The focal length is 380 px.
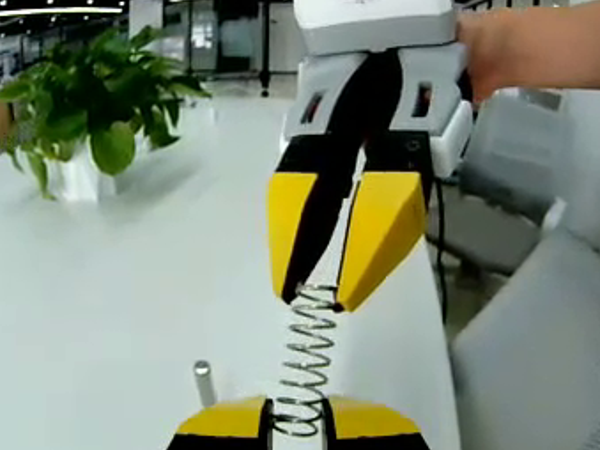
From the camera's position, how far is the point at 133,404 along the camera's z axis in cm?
25.7

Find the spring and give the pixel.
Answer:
(308,353)

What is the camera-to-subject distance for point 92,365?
0.286m

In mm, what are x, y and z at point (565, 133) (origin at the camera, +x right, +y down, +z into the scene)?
(1182, -415, 1332)

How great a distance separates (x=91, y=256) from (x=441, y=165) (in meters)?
0.457

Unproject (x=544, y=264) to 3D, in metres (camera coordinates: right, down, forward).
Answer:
(0.205, 0.031, 0.266)

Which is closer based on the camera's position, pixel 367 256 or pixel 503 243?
pixel 367 256

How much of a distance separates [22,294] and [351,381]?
0.387 meters

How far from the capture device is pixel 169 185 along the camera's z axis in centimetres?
67.3

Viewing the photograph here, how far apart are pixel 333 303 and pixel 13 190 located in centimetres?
82.6

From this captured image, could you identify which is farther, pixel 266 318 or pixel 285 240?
pixel 266 318

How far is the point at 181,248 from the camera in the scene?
0.477m

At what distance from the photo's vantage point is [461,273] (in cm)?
146.8

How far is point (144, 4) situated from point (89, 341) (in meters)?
6.400

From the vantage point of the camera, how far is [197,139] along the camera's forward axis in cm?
99.1

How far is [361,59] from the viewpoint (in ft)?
0.557

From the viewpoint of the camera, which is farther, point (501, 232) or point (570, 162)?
point (570, 162)

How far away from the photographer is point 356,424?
8.9 cm
